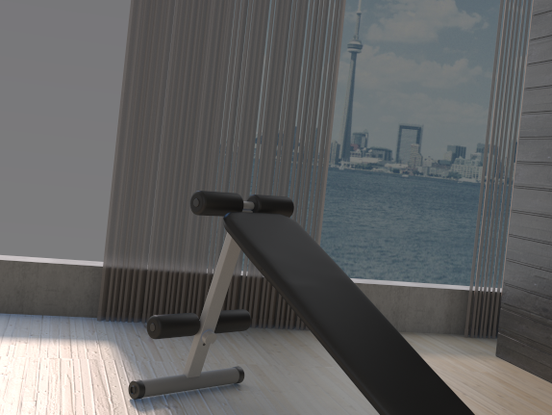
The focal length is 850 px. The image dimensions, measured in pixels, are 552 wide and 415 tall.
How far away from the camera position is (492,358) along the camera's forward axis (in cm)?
431

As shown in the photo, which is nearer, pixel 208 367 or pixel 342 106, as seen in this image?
pixel 208 367

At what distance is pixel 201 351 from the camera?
10.3ft

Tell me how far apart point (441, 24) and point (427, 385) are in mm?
32087

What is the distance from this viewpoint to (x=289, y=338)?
14.3 ft

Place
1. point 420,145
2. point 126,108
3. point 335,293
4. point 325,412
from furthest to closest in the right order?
point 420,145
point 126,108
point 325,412
point 335,293

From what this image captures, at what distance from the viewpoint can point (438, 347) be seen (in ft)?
14.7

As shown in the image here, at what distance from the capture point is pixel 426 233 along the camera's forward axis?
110ft

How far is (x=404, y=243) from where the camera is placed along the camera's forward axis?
33.6 meters

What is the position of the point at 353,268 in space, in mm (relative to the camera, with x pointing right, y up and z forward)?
(3113, -2430, 34211)

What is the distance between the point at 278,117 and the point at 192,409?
1.95 meters

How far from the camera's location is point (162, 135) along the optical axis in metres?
4.34

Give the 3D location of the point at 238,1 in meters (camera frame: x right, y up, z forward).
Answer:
(-0.19, 1.06, 4.40)

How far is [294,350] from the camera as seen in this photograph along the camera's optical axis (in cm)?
408

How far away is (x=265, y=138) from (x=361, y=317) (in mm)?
1979

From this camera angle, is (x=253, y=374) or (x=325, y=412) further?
(x=253, y=374)

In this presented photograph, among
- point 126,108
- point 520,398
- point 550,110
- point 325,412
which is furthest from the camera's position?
point 126,108

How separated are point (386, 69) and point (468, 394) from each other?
31038mm

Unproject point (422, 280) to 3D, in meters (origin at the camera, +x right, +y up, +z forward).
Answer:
(5.79, -2.88, 33.44)

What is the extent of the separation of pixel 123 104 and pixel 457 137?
2983cm

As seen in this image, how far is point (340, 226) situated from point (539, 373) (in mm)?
30388

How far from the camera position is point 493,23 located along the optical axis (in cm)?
3251

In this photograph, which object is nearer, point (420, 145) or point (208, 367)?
point (208, 367)
